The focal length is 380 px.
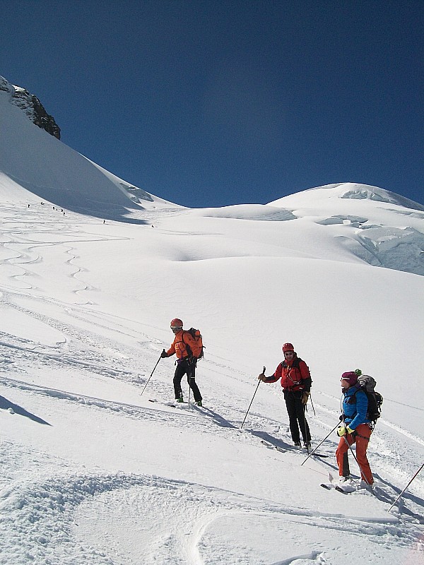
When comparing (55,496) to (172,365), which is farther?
(172,365)

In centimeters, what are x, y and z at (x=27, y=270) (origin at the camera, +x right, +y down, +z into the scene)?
(-897, -57, 1830)

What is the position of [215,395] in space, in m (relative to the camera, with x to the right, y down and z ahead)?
(0.06, 2.23, 7.43)

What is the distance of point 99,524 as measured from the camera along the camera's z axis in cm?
256

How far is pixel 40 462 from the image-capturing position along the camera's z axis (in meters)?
2.98

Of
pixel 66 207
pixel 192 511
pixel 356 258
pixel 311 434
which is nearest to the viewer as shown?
pixel 192 511

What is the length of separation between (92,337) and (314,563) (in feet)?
24.3

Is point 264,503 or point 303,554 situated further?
point 264,503

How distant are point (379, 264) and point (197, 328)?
3904 centimetres

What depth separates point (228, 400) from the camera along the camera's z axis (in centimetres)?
724

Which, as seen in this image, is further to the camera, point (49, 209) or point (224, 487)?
point (49, 209)

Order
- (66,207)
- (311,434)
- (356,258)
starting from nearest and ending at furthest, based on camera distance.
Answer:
(311,434) → (356,258) → (66,207)

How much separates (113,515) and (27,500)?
0.60m

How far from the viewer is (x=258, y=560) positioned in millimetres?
2615

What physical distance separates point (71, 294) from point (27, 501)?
13227mm

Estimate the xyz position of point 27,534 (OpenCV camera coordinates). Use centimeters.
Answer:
(-110, 150, 224)

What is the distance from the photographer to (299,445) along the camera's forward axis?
221 inches

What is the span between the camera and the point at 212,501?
3250mm

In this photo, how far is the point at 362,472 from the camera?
4621mm

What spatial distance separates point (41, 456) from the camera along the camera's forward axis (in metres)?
3.07

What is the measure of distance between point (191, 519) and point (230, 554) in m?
0.43

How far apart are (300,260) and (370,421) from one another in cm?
1753

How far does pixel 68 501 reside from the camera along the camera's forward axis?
266cm
